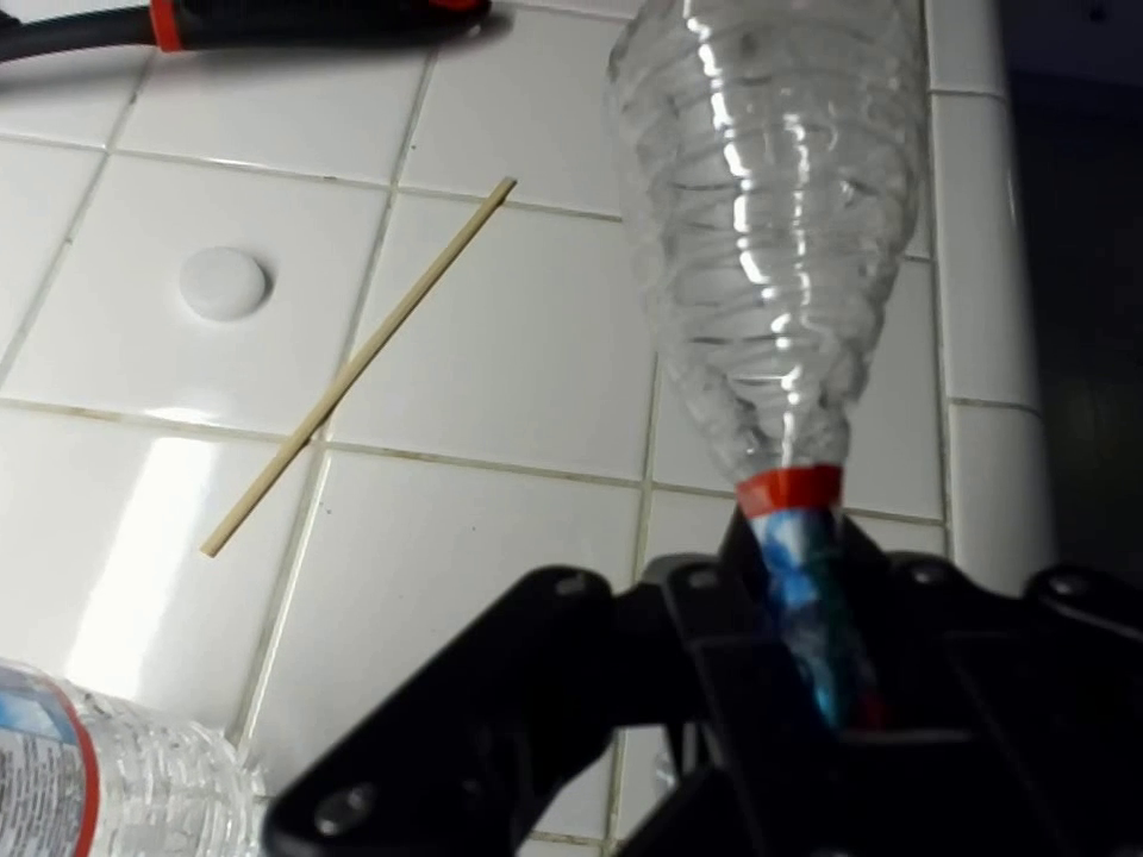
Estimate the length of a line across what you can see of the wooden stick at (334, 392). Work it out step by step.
Actual size ≈ 18.5 cm
Opposite edges: (204, 554), (509, 178)
Size in pixels = √((509 − 204)² + (554 − 178)²) = 484 px
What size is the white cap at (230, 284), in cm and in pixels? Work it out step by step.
Actual size ≈ 3.4 cm
Opposite edges: (179, 284), (272, 284)
Size in pixels = 272 − 179 = 93 px
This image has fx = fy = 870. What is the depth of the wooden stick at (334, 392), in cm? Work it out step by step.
Depth = focal length × actual size / size in pixels = 870 × 18.5 / 484 = 33.3 cm
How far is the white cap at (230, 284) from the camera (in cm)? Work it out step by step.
Depth = focal length × actual size / size in pixels = 870 × 3.4 / 93 = 31.8 cm
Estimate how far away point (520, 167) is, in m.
0.36
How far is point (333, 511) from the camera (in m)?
0.29
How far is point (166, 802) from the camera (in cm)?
19.4
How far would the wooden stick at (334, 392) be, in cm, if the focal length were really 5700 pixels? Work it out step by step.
Depth = focal length × actual size / size in pixels = 5700 × 18.5 / 484 = 217.9 cm
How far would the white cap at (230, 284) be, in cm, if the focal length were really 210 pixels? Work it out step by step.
Depth = focal length × actual size / size in pixels = 210 × 3.4 / 93 = 7.7 cm
